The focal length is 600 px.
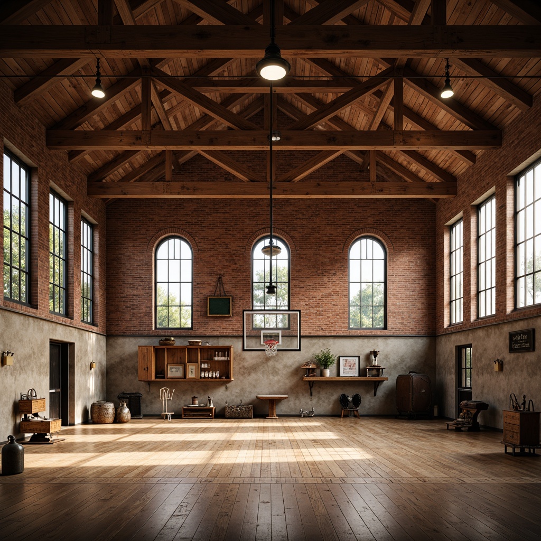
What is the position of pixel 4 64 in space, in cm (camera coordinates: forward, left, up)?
(902, 403, 313)

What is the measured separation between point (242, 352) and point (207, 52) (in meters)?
8.92

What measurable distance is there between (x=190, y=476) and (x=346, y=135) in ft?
23.1

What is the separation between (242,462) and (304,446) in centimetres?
184

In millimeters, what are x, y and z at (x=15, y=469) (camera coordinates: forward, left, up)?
(6535, 2803, -2189)

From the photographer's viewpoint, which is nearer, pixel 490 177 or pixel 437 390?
pixel 490 177

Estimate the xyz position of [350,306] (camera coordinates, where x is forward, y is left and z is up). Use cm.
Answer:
(1541, -206, -92)

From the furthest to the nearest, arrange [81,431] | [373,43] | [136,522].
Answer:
[81,431] → [373,43] → [136,522]

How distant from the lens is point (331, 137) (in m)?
11.1

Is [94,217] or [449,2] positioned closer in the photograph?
[449,2]

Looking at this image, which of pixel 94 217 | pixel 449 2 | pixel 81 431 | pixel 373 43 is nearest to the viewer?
pixel 373 43

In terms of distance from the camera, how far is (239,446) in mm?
9219

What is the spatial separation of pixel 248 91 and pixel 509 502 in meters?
9.10

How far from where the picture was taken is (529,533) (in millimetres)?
4293

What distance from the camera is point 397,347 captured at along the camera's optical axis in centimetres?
1516

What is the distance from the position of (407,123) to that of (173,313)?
737 centimetres

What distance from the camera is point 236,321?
15.1m

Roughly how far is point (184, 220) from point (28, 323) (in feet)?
19.5

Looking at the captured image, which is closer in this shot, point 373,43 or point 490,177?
point 373,43

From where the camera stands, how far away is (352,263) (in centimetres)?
1548

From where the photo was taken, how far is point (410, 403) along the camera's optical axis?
14062 mm

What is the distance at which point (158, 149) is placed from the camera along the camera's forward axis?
1123 cm

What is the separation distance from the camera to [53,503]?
204 inches
